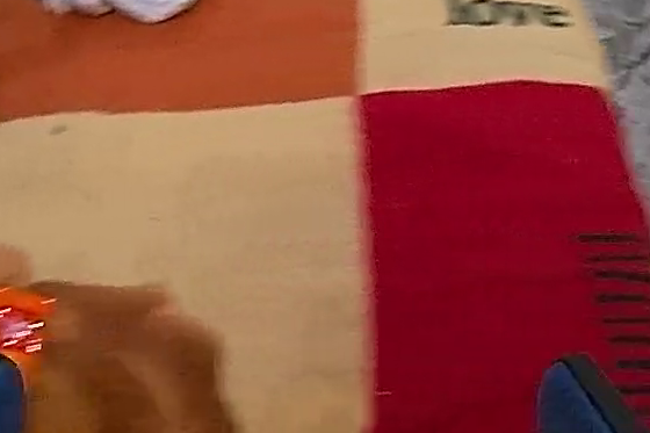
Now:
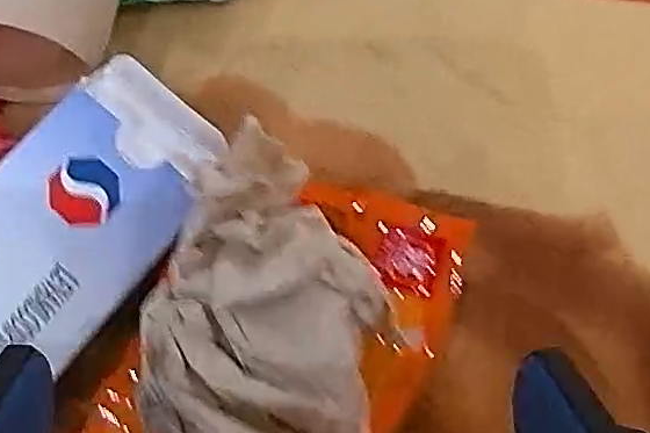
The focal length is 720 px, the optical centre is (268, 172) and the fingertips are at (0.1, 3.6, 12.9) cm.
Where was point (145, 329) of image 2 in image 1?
out of view
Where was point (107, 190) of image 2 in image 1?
out of view
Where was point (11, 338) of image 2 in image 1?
out of view
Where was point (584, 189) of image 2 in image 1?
[155, 264]
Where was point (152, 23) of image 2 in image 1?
out of view
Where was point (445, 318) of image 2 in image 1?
[36, 368]
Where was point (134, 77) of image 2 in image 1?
out of view
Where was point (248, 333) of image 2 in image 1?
out of view
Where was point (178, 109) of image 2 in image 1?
out of view
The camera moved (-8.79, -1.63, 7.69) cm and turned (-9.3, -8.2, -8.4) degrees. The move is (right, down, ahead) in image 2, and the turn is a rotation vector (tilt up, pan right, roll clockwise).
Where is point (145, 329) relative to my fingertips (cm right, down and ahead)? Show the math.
Match in image 1: out of view, so can't triangulate
Depth ~ 13.5 cm
Right of the camera = (x - centre x) * depth / focal length = (145 - 268) * 13.5 / 720 = -2.3 cm
Down from the camera = (y - centre y) * depth / focal length = (329 - 172) * 13.5 / 720 = 2.9 cm
Offset = (right, down, depth) - fingertips = (-2.3, 2.9, 13.5) - (0.1, 3.6, 12.9) = (-2.4, -0.7, 0.6) cm
Between the fingers? maybe
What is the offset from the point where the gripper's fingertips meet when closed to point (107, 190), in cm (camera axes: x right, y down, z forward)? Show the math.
Match in image 1: out of view, so can't triangulate
Depth ~ 17.4 cm
Right of the camera = (x - centre x) * depth / focal length = (107 - 268) * 17.4 / 720 = -3.9 cm
Down from the camera = (y - centre y) * depth / focal length = (190 - 172) * 17.4 / 720 = 0.4 cm
Offset = (right, down, depth) - fingertips = (-3.9, 0.4, 17.4) - (0.1, 3.6, 12.9) = (-4.0, -3.2, 4.5) cm
Between the fingers? no
